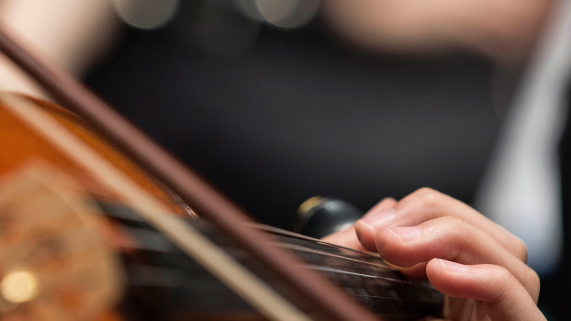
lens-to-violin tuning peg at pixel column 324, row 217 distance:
10.0 inches
